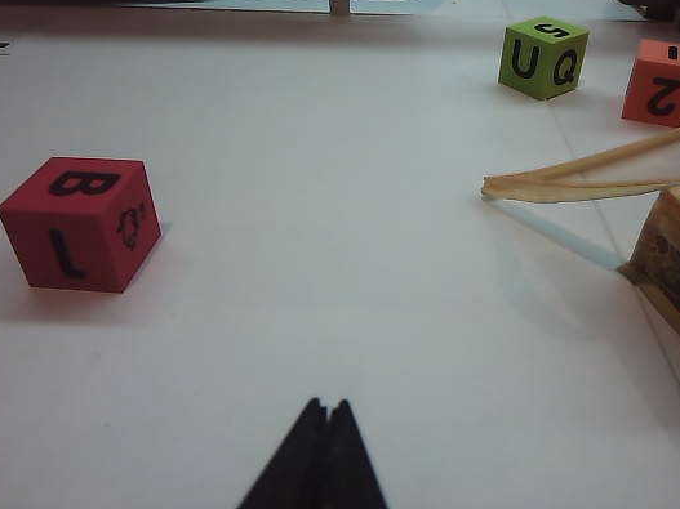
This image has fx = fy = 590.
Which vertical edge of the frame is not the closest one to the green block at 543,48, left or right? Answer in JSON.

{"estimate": "left"}

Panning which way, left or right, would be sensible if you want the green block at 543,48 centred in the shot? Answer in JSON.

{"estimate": "right"}

